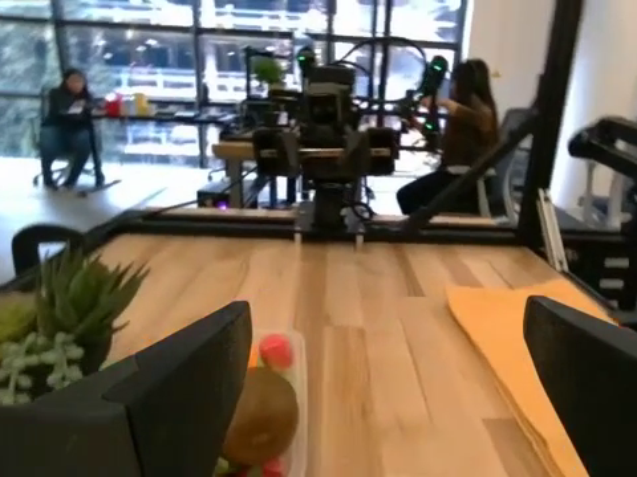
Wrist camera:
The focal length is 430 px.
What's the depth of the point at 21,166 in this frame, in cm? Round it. 456 centimetres
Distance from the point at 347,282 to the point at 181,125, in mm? 4069 millimetres
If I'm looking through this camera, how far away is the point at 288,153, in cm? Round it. 55 centimetres
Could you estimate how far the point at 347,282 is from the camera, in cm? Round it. 60 centimetres
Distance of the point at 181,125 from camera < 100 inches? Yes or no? No
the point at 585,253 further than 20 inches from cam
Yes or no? Yes
